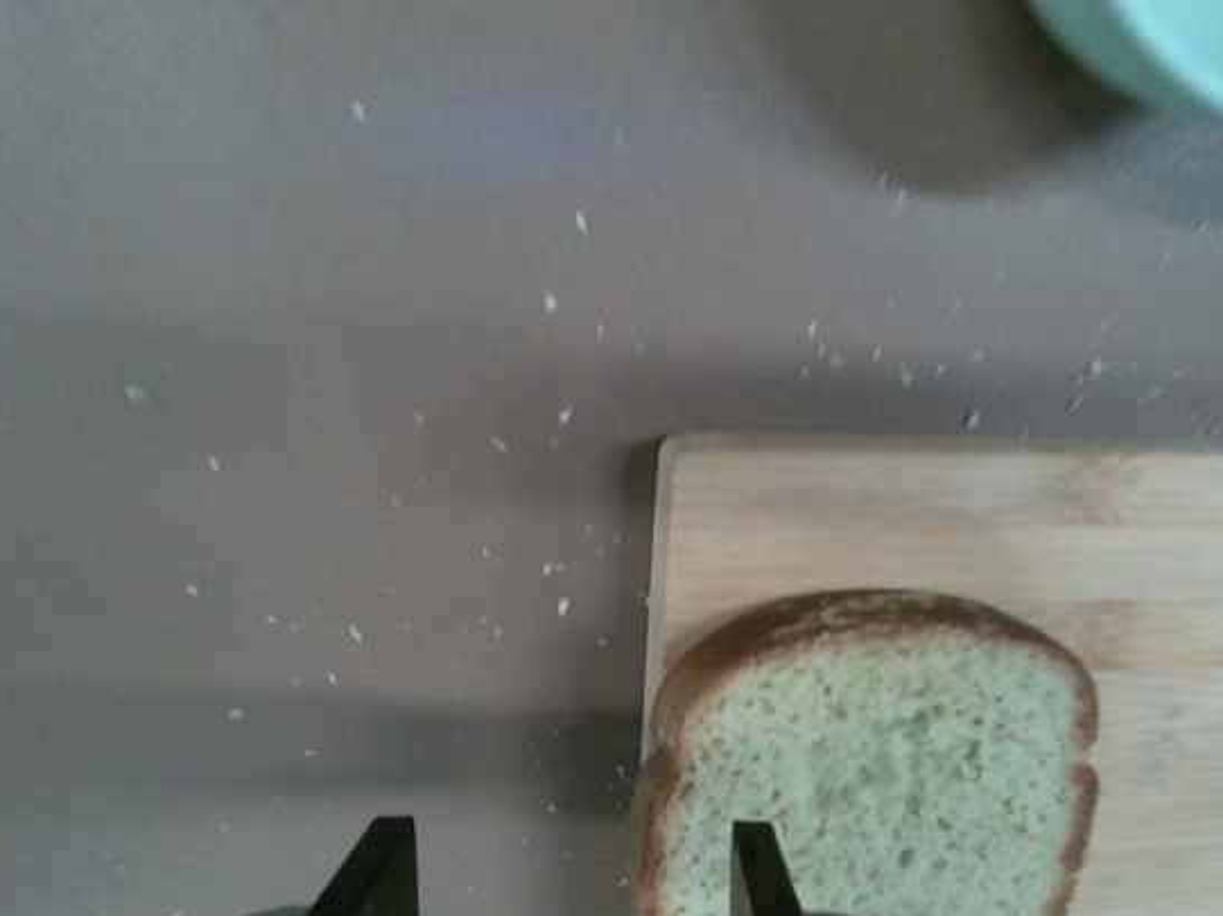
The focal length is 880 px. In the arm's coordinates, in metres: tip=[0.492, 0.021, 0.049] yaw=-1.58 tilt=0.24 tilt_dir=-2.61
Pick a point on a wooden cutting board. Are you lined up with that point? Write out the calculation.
Wooden cutting board: at (1197, 566)
Spot straight below the gripper: (561, 722)
Error right in the image ~ 0.151 m
Error up in the image ~ 0.036 m
Image right, in the arm's axes = (cos(yaw), sin(yaw)) = (cos(-1.58), sin(-1.58)) = (-0.009, -1.000)
Image up, in the arm's axes = (-sin(yaw), cos(yaw)) = (1.000, -0.009)
Move = error right * image right + error up * image up = 0.151 * (-0.009, -1.000) + 0.036 * (1.000, -0.009) = (0.035, -0.151) m
New position = tip + move = (0.492, 0.021) + (0.035, -0.151) = (0.527, -0.130) m
Length of the move = sqrt(0.035**2 + (-0.151)**2) = 0.155 m
Lined up (within 0.02 m)? 0.155 >= 0.02, so no
